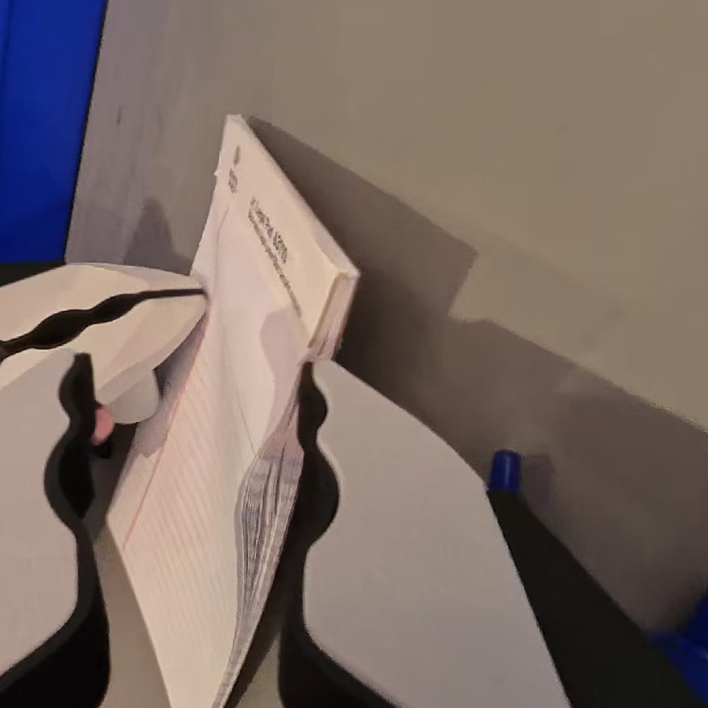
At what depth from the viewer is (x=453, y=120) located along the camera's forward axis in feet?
0.572

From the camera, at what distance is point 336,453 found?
0.325ft

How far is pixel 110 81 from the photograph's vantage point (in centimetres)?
33.8

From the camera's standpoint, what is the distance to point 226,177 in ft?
0.747

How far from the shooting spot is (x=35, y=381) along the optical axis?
0.337 ft

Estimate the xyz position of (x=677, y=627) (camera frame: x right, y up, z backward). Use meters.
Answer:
(0.054, -0.049, -0.128)

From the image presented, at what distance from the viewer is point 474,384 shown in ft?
0.536

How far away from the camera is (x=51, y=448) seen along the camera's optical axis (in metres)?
0.088

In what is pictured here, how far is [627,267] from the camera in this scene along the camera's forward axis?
142 mm

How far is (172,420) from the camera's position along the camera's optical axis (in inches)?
10.44
